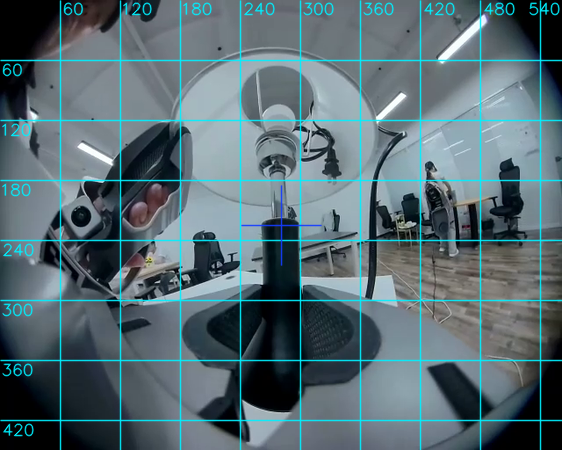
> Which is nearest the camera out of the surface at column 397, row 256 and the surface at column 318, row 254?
the surface at column 397, row 256
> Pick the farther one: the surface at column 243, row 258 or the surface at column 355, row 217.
the surface at column 355, row 217
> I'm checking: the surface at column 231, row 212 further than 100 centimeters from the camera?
yes
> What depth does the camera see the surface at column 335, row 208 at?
365 centimeters
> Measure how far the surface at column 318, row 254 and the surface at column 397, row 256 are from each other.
189 centimeters
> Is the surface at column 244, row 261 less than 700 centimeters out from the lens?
yes
